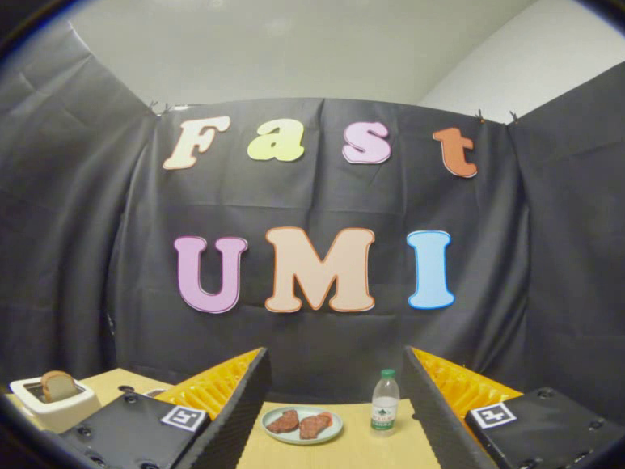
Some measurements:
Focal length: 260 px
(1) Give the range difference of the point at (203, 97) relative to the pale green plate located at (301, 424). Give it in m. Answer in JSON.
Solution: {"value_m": 1.446}
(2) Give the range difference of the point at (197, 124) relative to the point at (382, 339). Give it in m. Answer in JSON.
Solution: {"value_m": 0.337}
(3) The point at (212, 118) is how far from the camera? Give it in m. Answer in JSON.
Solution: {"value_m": 1.123}
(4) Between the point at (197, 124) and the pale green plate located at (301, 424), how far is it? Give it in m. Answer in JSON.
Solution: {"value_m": 1.427}
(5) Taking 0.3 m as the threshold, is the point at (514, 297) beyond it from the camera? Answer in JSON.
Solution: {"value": true}
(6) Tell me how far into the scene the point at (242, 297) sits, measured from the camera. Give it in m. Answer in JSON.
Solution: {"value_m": 0.869}
